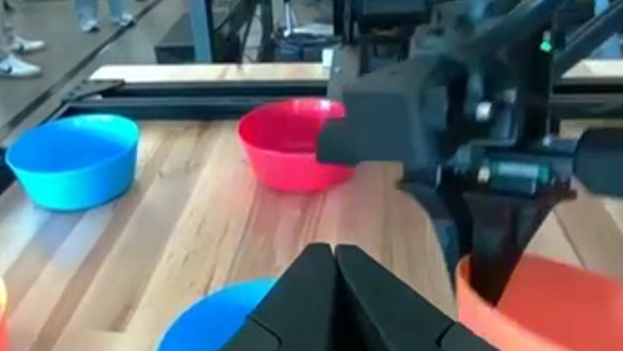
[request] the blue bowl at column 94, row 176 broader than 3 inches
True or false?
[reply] true
